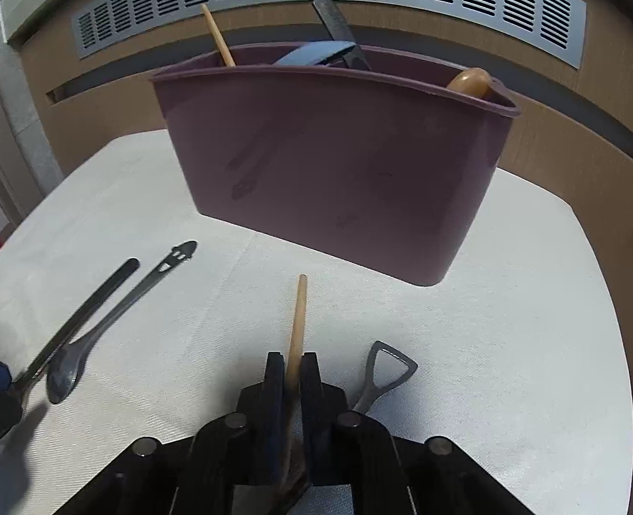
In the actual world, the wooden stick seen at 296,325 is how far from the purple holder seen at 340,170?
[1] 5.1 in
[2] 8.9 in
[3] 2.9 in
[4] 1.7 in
[3]
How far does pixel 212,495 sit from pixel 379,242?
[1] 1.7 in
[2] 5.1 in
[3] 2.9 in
[2]
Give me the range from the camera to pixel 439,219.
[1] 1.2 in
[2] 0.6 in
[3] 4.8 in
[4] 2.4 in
[3]
